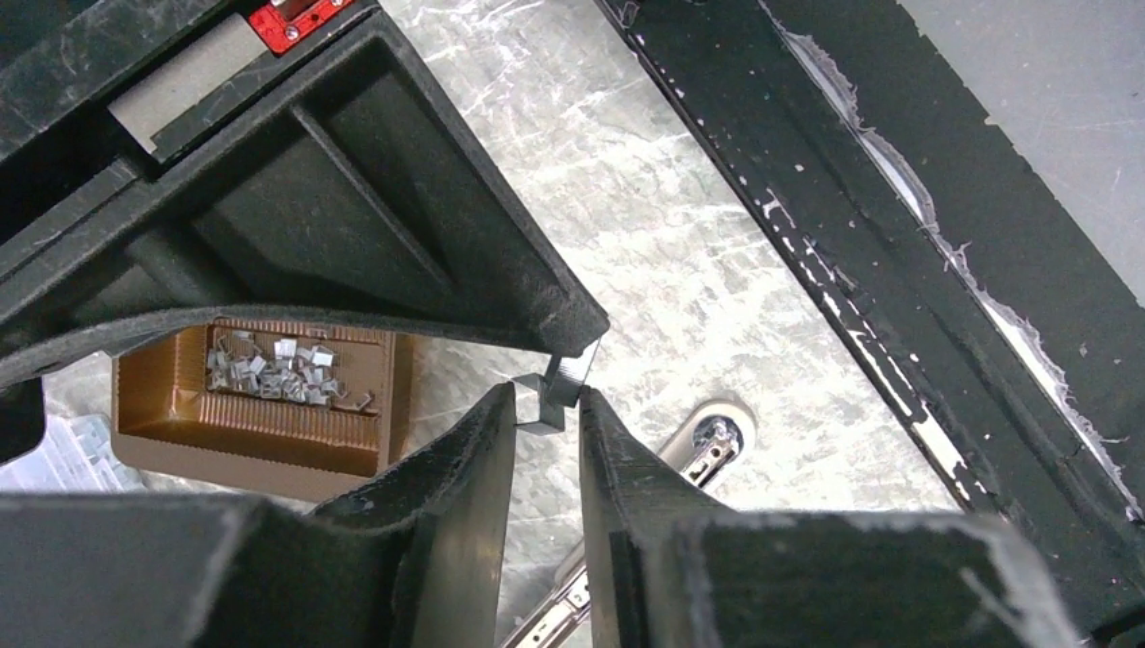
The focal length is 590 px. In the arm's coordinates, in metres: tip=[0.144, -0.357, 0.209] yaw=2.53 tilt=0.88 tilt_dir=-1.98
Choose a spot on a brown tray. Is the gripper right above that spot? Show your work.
Brown tray: at (224, 438)
Spot straight below the gripper: (547, 395)
Offset right in the picture ≈ -0.268 m
Offset up in the picture ≈ -0.063 m
Picture right, in the arm's axes = (cos(yaw), sin(yaw)) = (cos(2.53), sin(2.53)) = (-0.819, 0.574)
Picture up, in the arm's axes = (-sin(yaw), cos(yaw)) = (-0.574, -0.819)
Move = offset right · picture right + offset up · picture up = -0.268 · (-0.819, 0.574) + (-0.063) · (-0.574, -0.819) = (0.256, -0.102) m
New position = tip + move = (0.144, -0.357) + (0.256, -0.102) = (0.400, -0.459) m
Length of the move = √(0.256² + (-0.102)²) = 0.276 m
Lined up (within 0.02 m)? 0.276 ≥ 0.02, so no
